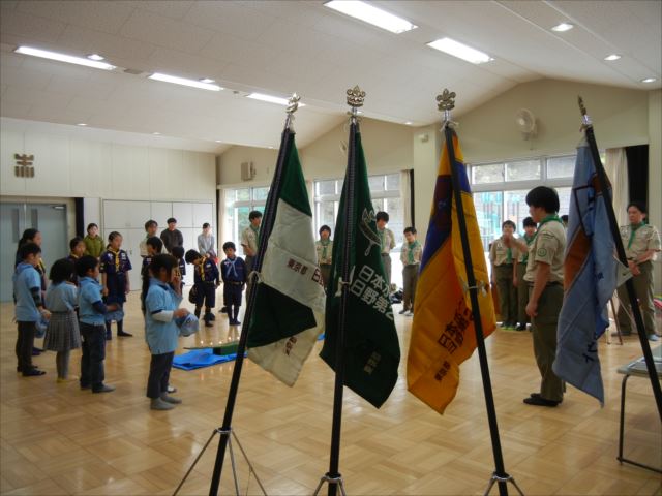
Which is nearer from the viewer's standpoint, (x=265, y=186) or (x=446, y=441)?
(x=446, y=441)

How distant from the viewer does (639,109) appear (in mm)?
8242

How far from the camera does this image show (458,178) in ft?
6.77

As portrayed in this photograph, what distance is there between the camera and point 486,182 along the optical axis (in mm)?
10367

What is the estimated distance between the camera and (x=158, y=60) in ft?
21.8

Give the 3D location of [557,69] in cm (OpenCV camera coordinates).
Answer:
(335, -265, 820)

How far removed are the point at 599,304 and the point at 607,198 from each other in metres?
0.47

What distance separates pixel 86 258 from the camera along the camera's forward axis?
15.2ft

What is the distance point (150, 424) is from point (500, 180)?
8.05 m

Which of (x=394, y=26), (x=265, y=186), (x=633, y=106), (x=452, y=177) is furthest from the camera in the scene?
(x=265, y=186)

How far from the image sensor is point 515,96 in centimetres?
964

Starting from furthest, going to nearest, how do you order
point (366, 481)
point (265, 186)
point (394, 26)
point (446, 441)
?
1. point (265, 186)
2. point (394, 26)
3. point (446, 441)
4. point (366, 481)

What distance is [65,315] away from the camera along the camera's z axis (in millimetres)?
4758

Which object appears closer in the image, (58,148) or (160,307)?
(160,307)

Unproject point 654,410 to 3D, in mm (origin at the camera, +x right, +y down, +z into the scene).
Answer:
(2315, 1167, 3957)

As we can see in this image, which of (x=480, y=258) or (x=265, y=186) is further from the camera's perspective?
(x=265, y=186)

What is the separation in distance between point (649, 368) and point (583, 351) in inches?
10.2

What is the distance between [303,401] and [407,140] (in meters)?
7.91

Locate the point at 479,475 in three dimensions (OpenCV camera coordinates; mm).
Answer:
(802, 1232, 2984)

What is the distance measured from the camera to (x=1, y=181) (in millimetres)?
11430

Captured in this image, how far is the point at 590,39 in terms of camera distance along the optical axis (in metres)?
5.93

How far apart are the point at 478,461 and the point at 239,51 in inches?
219

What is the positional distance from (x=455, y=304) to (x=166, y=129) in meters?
9.99
